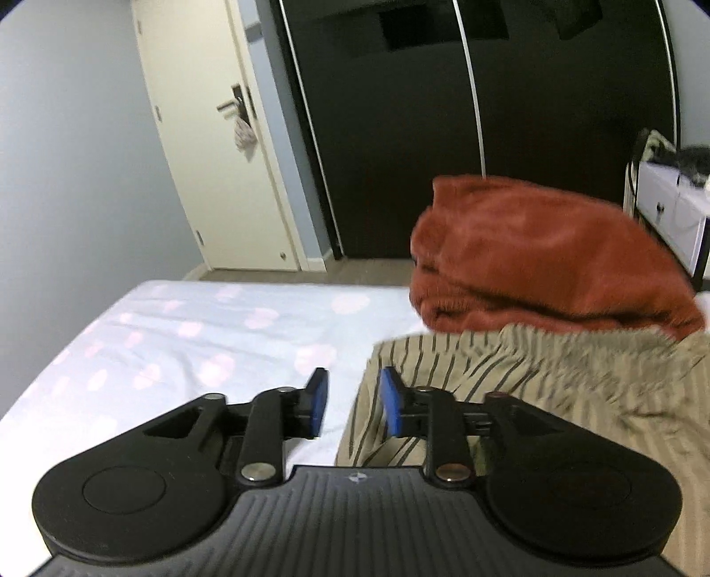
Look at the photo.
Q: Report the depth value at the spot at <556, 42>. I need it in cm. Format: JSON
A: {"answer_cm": 71.8}
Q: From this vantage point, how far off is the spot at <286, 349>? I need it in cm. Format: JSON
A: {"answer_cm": 50.5}
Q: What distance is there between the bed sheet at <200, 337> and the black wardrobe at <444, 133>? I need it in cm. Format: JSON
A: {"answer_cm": 104.0}
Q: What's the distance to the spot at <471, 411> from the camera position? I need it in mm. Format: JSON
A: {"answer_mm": 85}
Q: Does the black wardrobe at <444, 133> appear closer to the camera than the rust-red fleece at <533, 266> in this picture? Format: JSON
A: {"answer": false}
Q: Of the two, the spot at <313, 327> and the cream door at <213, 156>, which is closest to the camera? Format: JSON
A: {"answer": "spot at <313, 327>"}
